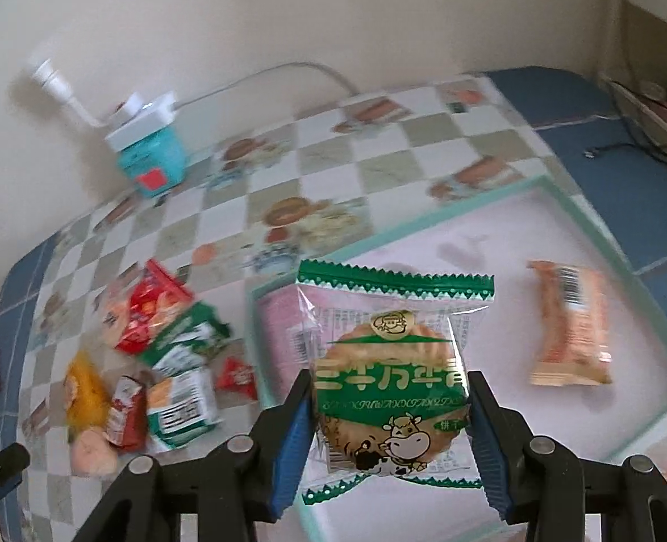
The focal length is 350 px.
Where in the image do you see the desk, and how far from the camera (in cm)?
(380, 169), 37.2 cm

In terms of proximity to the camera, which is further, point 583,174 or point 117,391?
point 583,174

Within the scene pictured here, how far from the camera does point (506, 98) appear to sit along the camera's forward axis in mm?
400

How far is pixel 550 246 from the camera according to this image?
0.864ft

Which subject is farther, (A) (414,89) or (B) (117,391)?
(A) (414,89)

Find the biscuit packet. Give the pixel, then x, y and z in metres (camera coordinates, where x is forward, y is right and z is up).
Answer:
[394, 379], at (0.097, 0.017, -0.032)

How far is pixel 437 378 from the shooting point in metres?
0.096

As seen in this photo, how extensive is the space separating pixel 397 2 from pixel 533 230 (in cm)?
35.9

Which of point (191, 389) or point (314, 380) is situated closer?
point (314, 380)

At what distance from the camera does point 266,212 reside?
0.380 meters

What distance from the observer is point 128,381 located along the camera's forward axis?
282mm

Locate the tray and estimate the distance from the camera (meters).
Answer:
(632,359), 0.189 meters

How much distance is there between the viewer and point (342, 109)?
1.496 feet

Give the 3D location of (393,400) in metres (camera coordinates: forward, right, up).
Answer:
(0.095, 0.017, -0.037)

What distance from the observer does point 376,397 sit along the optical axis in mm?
96

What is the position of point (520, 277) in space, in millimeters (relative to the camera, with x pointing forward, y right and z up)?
(257, 153, -4)

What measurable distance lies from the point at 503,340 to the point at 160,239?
406 millimetres

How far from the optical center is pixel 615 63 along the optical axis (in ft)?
1.217

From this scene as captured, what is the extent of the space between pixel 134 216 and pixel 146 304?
0.263 meters

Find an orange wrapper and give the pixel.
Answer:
[571,325]

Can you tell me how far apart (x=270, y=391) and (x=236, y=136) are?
40.5 centimetres
